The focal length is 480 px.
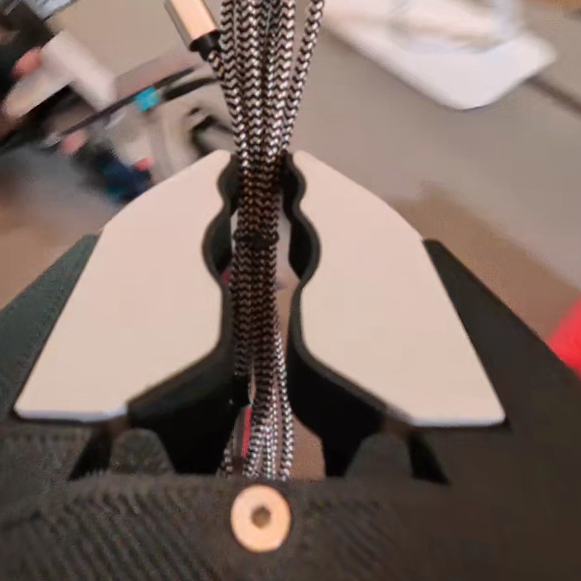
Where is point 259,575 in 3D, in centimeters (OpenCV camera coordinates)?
(-0.3, 2.6, 5.3)

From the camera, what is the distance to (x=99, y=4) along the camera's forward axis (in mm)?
451

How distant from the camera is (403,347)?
0.259 ft

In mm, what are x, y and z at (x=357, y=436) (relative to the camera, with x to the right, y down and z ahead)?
(9, 19, 78)

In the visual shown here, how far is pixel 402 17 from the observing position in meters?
0.482

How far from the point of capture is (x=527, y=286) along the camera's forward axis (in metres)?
0.352

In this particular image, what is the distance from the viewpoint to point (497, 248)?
364 millimetres

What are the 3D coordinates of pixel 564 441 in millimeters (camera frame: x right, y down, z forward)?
(35, 18, 70)

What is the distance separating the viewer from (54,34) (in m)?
0.272

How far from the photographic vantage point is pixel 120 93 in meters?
0.285

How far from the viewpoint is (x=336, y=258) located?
0.092 meters

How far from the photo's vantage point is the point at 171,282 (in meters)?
0.086
